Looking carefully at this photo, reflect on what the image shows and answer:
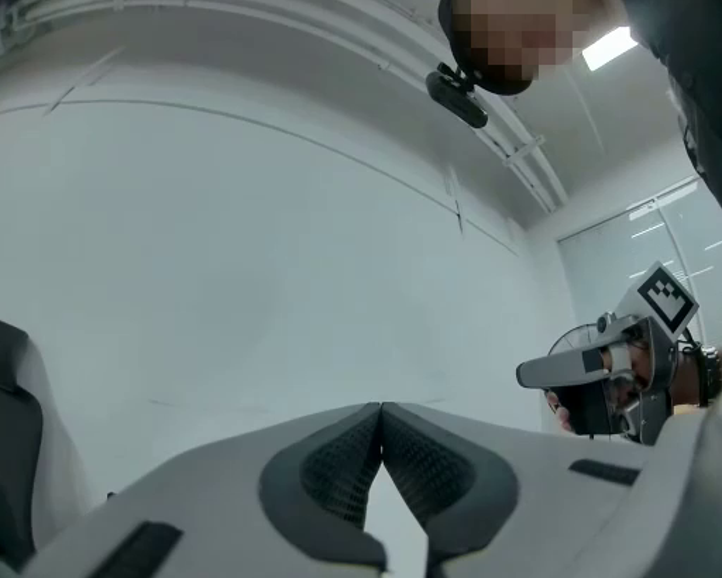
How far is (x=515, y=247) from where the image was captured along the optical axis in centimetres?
175.0

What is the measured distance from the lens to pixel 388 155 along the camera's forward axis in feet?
3.938

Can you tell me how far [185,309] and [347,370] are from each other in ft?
1.656

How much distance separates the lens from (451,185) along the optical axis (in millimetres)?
1481

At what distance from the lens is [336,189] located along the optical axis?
2.930 feet

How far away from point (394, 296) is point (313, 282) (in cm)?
32.6

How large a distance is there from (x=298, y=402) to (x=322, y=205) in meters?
0.714

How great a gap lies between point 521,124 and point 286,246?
201.1 centimetres

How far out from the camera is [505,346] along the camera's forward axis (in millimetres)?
1132

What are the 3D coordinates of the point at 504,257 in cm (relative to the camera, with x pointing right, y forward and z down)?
(118.0, 153.9, -27.8)

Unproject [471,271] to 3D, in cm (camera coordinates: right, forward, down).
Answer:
(67.2, 119.6, -11.4)

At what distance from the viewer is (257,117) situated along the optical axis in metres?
0.819

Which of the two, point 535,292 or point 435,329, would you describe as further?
point 535,292

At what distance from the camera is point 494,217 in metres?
1.726

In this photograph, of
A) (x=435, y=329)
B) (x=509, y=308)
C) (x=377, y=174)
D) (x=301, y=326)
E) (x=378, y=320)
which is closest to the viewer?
(x=301, y=326)

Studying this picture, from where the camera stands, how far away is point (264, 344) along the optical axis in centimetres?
56.3

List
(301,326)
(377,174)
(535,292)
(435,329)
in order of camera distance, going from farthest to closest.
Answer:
(535,292) → (377,174) → (435,329) → (301,326)

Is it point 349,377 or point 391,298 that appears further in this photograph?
point 391,298

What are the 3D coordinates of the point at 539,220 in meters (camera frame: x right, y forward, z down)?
(1.969, 1.874, -0.798)

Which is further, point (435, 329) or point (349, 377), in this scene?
point (435, 329)

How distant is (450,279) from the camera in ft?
3.490

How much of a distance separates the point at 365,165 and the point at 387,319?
0.823 m

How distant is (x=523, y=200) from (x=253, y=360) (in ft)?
9.777
